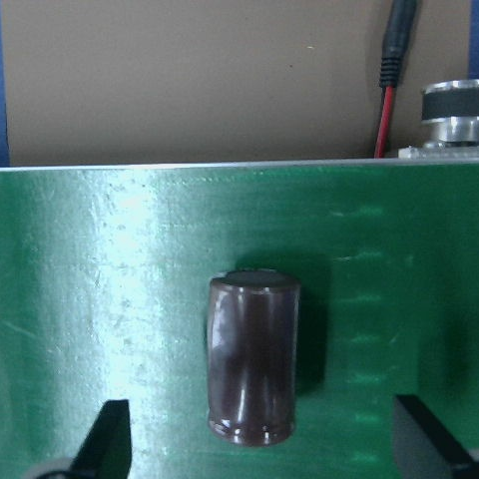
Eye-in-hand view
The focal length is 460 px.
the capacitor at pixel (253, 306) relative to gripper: Left 0.2cm, up 3.9cm, back 1.0cm.
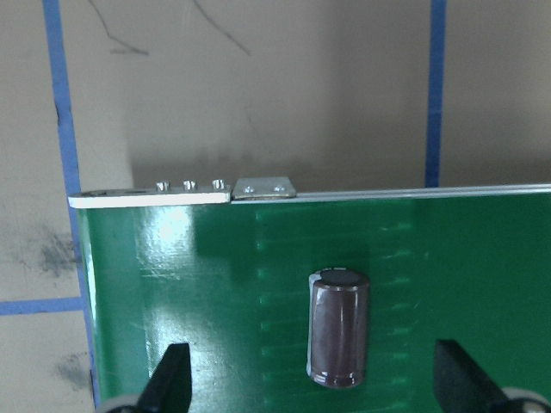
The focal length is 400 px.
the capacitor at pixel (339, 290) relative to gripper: Right 1.8cm, up 1.3cm, forward 3.8cm.
